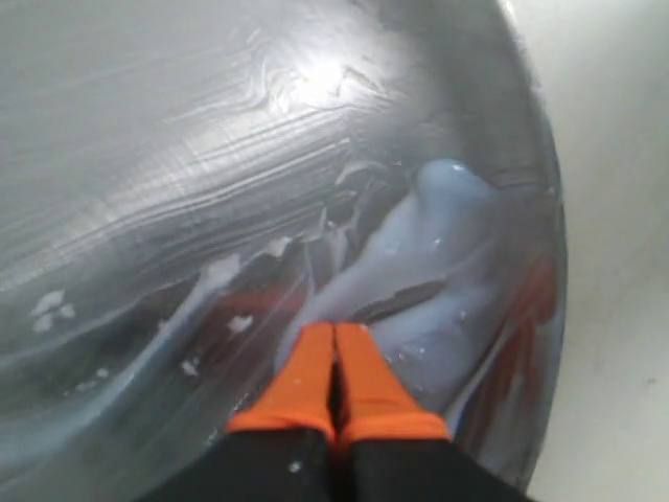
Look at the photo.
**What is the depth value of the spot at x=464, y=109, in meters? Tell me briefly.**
Estimated at 0.128 m.

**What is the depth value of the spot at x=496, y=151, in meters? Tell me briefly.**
Estimated at 0.129 m.

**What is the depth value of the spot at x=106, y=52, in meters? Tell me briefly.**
Estimated at 0.108 m.

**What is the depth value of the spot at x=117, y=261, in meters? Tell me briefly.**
Estimated at 0.112 m.

